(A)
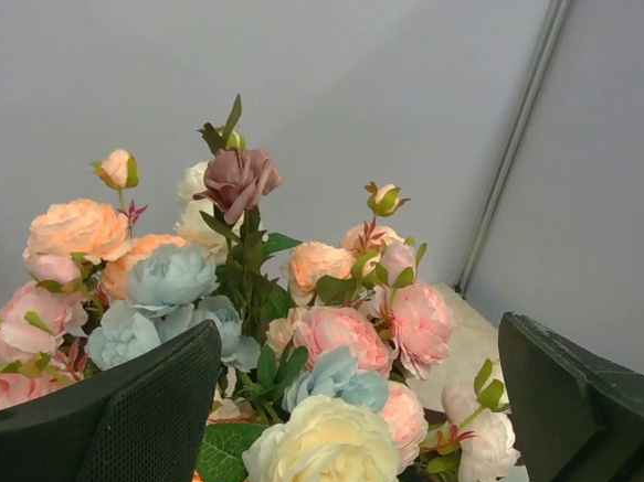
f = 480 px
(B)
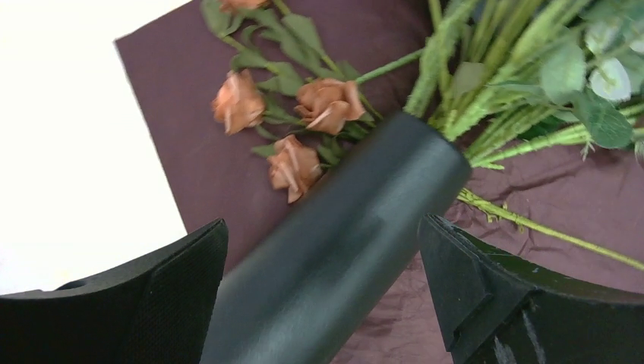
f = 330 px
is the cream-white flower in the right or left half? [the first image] Right.
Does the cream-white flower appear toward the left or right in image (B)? Right.
